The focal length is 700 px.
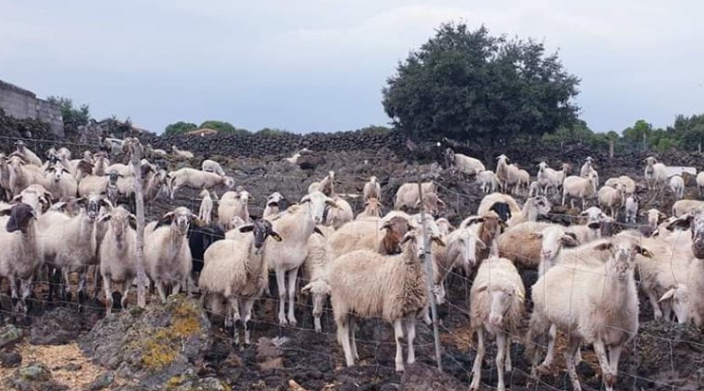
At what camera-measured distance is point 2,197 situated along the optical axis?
19301mm

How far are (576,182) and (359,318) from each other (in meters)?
20.3

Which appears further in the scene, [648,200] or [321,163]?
[321,163]

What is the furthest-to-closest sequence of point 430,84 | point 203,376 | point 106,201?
point 430,84
point 106,201
point 203,376

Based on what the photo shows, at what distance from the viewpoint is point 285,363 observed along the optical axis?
29.4 feet

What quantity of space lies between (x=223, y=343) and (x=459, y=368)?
310 centimetres

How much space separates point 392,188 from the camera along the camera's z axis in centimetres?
2588

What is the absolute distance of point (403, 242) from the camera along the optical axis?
915cm

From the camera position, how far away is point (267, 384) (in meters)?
7.93

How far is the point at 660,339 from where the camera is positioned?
927 centimetres

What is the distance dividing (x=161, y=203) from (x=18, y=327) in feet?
44.1

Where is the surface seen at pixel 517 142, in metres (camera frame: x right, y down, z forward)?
(10.44, -3.35, 44.86)

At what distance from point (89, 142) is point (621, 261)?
3491 cm

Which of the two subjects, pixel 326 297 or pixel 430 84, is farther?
pixel 430 84

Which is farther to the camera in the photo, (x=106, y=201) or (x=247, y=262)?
(x=106, y=201)

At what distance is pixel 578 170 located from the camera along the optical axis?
132 ft

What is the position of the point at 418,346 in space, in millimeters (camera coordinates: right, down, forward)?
(905, 2049, 9550)

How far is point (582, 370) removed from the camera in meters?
9.06

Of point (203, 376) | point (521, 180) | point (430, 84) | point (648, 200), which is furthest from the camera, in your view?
point (430, 84)

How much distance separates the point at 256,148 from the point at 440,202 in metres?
30.8

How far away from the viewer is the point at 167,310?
29.0 feet

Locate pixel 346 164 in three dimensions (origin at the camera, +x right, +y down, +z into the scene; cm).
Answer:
(-29, -154, 3563)

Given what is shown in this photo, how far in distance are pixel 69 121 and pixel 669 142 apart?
1850 inches
